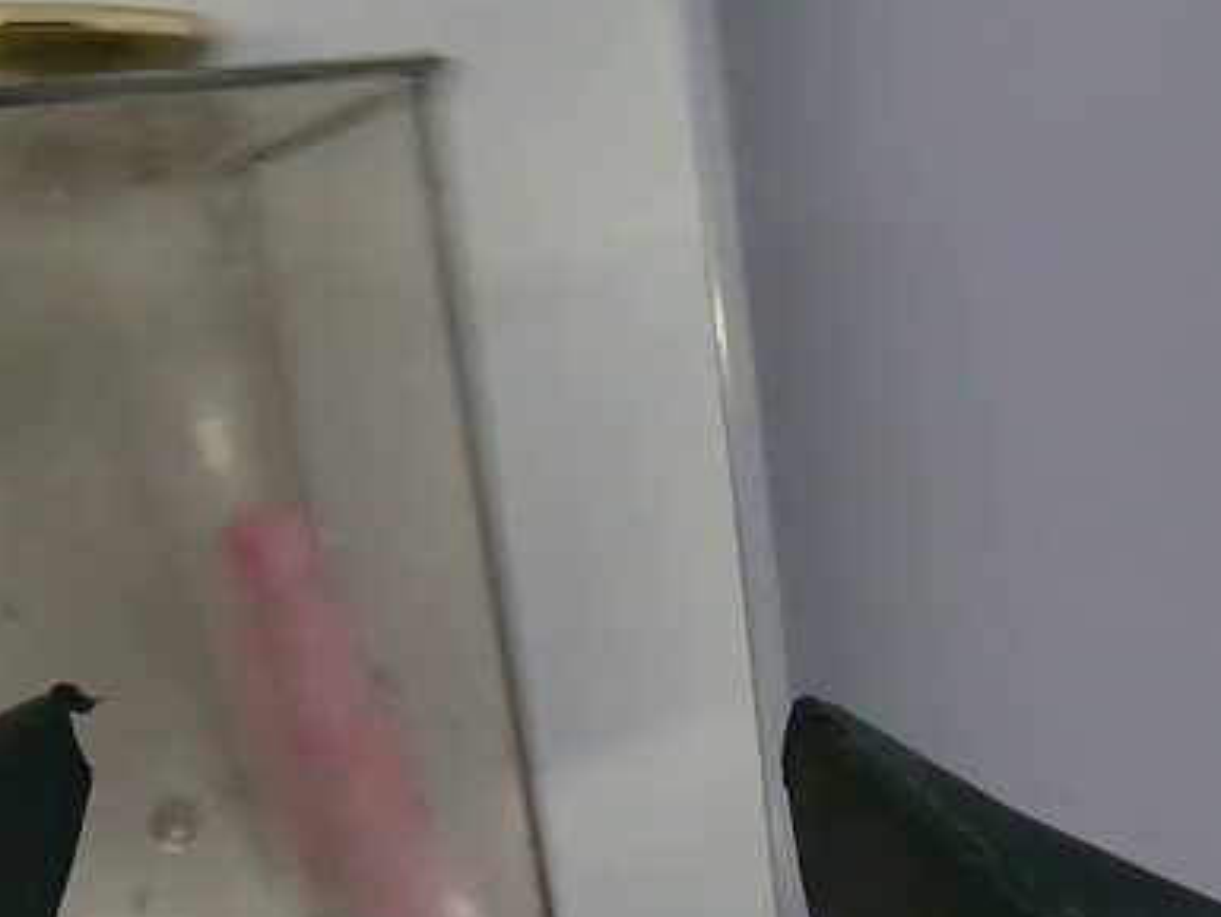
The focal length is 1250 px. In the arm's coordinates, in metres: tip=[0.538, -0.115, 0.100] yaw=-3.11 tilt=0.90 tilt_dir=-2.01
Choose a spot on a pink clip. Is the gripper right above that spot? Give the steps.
Pink clip: pixel (325, 737)
Going straight down, the gripper lands at: (218, 636)
Error right in the image ≈ 0.020 m
Error up in the image ≈ -0.021 m
Image right, in the arm's axes = (cos(yaw), sin(yaw)) = (cos(-3.11), sin(-3.11)) = (-1.000, -0.032)
Image up, in the arm's axes = (-sin(yaw), cos(yaw)) = (0.032, -1.000)
Move = error right × image right + error up × image up = 0.020 × (-1.000, -0.032) + (-0.021) × (0.032, -1.000) = (-0.021, 0.020) m
Goal = tip + move = (0.538, -0.115) + (-0.021, 0.020) = (0.517, -0.095) m
Length of the move = √((-0.021)² + 0.020²) = 0.029 m
Lined up (within 0.02 m)? 0.029 ≥ 0.02, so no
